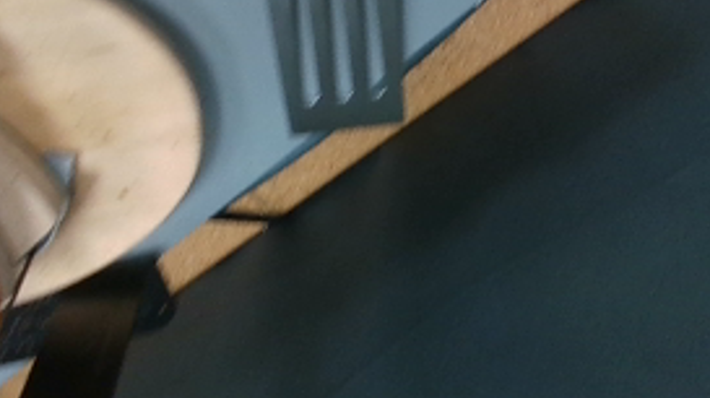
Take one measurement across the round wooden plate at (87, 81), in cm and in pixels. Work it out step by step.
Physical span ≈ 5.6 cm
Edges: (15, 128), (195, 100)
Span in pixels = √((195 − 15)² + (128 − 100)²) = 182 px
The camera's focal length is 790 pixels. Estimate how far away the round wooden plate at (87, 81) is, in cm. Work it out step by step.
Depth = focal length × physical span ÷ span in pixels = 790 × 5.6 ÷ 182 = 24.3 cm
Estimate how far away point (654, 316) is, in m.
0.323
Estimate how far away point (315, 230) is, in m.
0.556
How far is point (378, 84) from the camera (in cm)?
27.6
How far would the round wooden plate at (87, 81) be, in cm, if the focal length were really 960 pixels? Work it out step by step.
Depth = focal length × physical span ÷ span in pixels = 960 × 5.6 ÷ 182 = 29.5 cm
